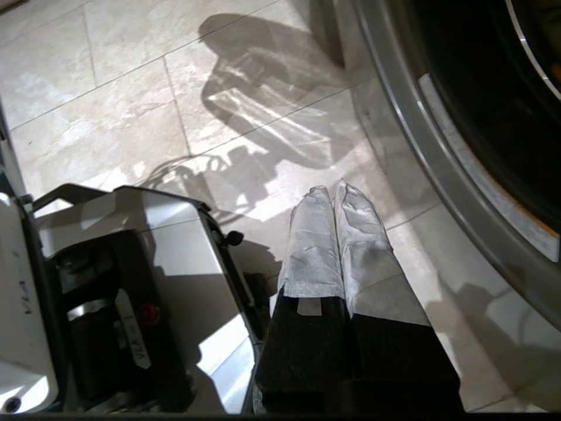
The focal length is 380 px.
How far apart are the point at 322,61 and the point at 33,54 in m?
0.926

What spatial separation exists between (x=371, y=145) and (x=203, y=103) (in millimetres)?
439

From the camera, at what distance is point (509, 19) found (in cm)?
37.1

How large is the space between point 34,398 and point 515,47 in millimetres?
532

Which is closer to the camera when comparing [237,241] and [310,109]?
[237,241]

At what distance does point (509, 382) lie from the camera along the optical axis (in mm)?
551

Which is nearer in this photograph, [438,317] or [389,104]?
[389,104]

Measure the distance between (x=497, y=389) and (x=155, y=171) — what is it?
81.2 cm

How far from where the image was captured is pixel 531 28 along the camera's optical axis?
369 mm

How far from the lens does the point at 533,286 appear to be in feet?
1.084

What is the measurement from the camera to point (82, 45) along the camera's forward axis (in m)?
1.142

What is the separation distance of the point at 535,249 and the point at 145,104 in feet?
3.047

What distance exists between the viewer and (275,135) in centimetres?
84.9

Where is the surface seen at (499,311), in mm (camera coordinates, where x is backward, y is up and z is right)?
(-434, -121, 263)

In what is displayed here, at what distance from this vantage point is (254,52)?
94.2 cm

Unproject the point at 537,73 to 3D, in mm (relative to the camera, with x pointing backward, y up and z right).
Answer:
(-360, 137, 257)

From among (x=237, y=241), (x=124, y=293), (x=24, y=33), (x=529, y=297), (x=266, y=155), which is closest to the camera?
(x=529, y=297)

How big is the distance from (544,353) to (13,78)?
1449 mm

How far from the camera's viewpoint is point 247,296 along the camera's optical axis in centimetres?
52.6

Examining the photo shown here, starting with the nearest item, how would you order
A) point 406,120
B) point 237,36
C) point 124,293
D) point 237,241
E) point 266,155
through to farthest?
point 406,120 < point 124,293 < point 237,241 < point 266,155 < point 237,36

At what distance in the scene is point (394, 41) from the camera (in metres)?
0.436

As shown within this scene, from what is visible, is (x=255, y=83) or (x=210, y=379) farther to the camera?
(x=255, y=83)

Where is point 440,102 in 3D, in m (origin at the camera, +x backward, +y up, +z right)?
(-0.411, 0.121, 0.179)
